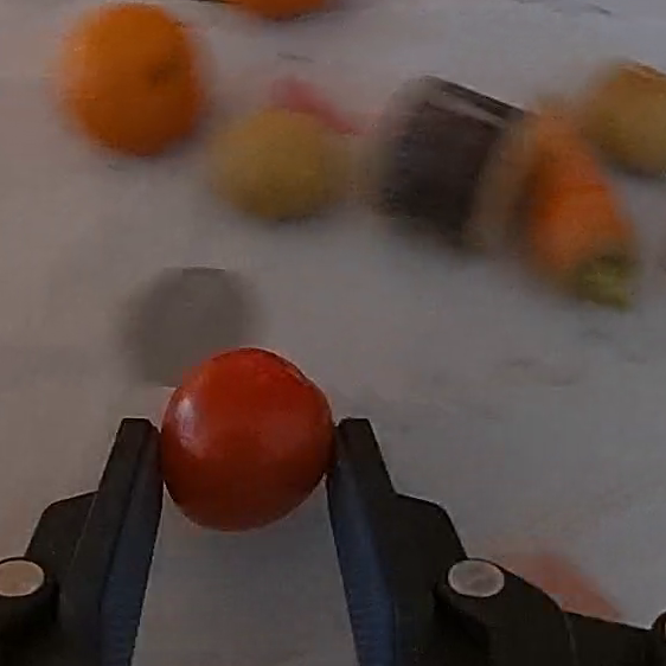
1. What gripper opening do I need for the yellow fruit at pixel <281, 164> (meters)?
0.031
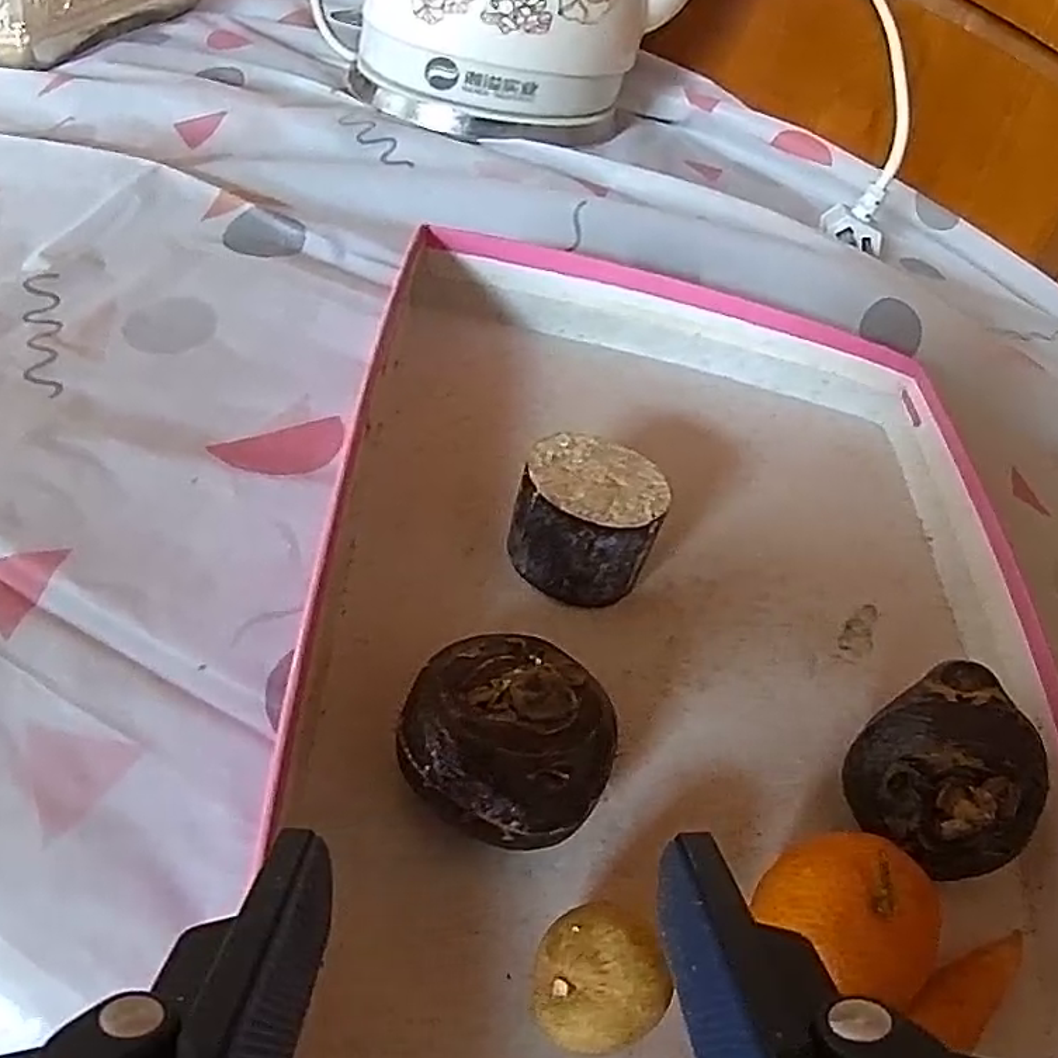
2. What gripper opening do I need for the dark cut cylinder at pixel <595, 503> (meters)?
0.032
